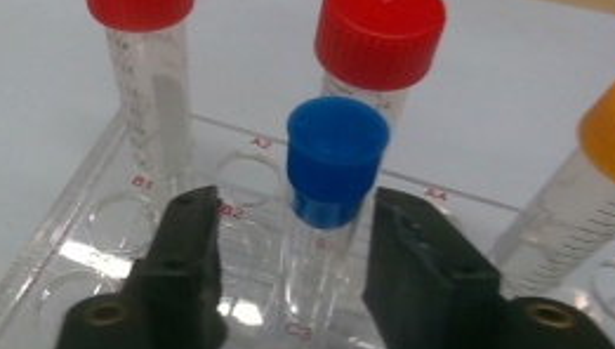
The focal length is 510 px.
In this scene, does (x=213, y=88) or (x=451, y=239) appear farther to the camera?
(x=213, y=88)

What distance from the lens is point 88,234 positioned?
0.384 feet

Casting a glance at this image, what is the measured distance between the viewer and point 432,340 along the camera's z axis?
76mm

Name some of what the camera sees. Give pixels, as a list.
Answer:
- clear tube rack [93,258]

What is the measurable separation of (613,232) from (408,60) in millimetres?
56

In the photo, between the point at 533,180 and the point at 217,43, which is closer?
the point at 533,180

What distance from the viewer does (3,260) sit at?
0.595 ft

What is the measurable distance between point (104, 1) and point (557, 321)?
0.088 metres

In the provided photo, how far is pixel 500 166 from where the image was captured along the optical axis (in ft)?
0.799

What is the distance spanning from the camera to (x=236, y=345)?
10.9 cm

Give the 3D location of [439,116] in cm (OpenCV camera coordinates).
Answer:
(6.2, -2.7, 25.9)

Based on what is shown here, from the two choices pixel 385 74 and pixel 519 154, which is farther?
pixel 519 154

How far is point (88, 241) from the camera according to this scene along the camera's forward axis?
0.116 meters

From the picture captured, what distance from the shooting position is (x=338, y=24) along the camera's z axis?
0.284 feet

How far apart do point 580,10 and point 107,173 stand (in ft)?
1.006

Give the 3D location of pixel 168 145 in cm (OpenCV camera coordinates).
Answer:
(-3.5, -0.7, 12.5)

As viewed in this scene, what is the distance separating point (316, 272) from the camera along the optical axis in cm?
11.2

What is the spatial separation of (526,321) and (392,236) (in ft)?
0.085
